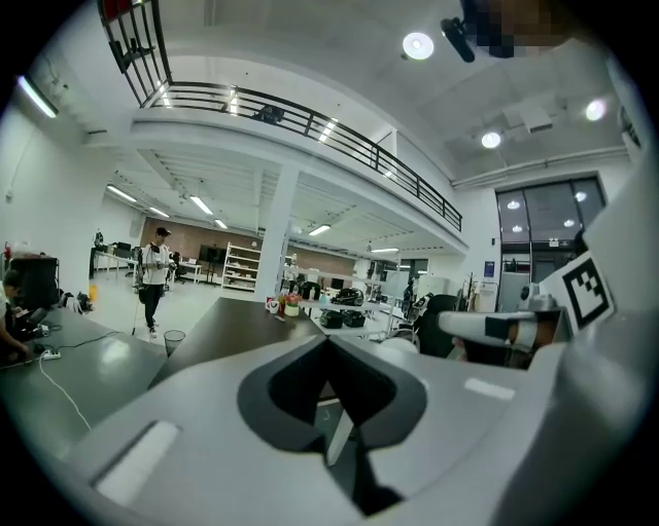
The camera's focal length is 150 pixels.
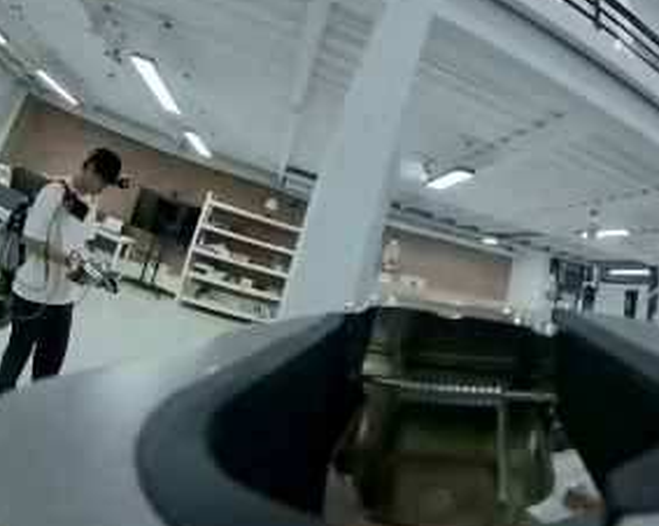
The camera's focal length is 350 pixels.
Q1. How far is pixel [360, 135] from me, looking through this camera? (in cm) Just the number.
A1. 118

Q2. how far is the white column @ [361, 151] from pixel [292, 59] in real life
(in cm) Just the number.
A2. 170

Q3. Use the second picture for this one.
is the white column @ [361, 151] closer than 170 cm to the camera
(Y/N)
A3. Y.

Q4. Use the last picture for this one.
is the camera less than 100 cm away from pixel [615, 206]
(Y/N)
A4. N.

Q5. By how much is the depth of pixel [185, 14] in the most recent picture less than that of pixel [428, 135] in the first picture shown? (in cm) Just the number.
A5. 65

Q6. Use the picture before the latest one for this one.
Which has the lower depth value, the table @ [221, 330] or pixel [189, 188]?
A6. table @ [221, 330]

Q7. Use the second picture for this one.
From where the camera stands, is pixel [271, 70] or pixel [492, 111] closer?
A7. pixel [492, 111]

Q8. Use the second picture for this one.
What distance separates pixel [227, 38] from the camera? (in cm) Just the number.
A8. 239

